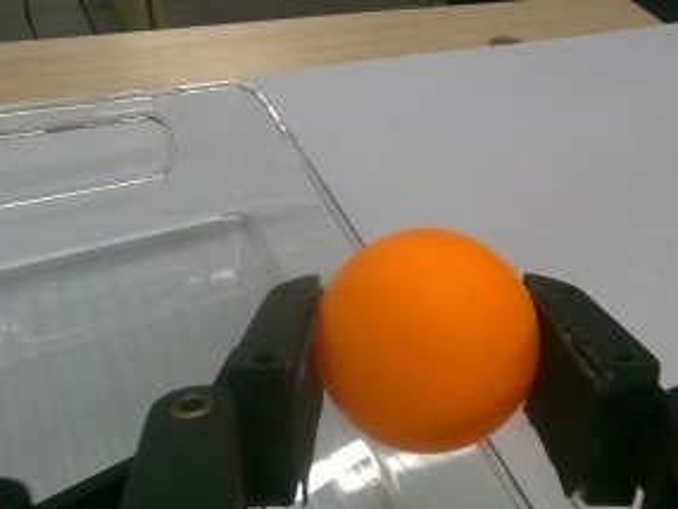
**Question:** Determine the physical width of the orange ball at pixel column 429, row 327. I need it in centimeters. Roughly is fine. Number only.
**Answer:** 3

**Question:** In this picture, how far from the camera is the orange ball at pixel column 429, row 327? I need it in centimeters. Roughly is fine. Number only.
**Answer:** 7

